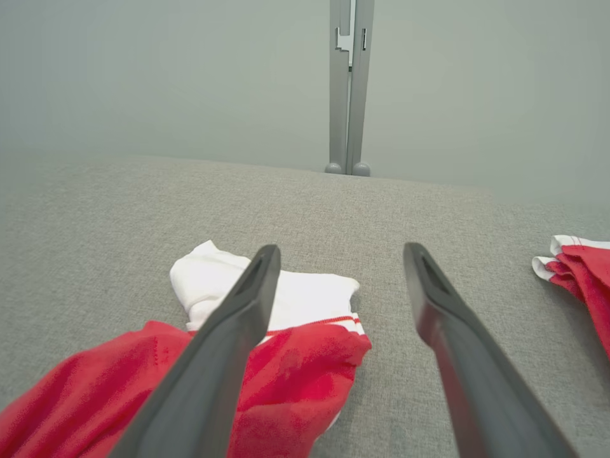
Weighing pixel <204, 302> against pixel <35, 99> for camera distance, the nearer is pixel <204, 302>.
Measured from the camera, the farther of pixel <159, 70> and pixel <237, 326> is pixel <159, 70>.
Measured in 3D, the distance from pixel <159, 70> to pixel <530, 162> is 74.0 centimeters.
